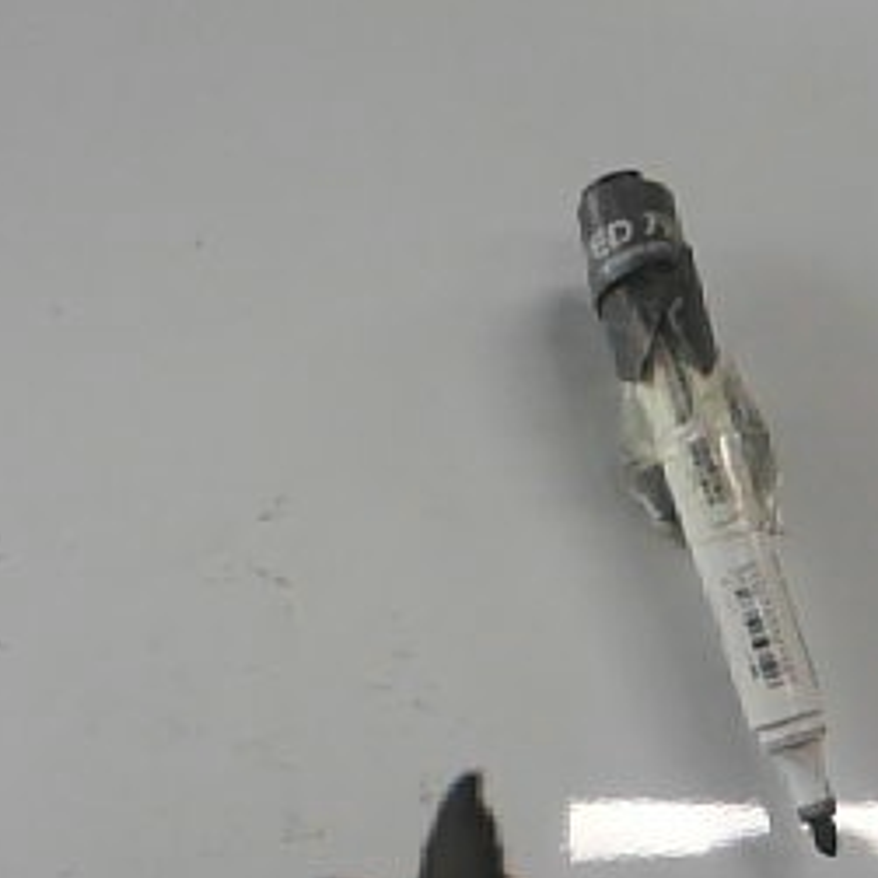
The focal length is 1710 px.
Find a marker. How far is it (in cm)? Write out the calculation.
Position in the image: (694, 435)
Opposite edges: (590, 190), (821, 753)
Apparent size = √((821 − 590)² + (753 − 190)²) = 609 px
Actual size ≈ 11.7 cm
Distance from the camera = focal length × actual size ÷ apparent size = 1710 × 11.7 ÷ 609 = 32.9 cm
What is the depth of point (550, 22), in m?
0.37
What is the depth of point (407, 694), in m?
0.34
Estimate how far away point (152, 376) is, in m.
0.36
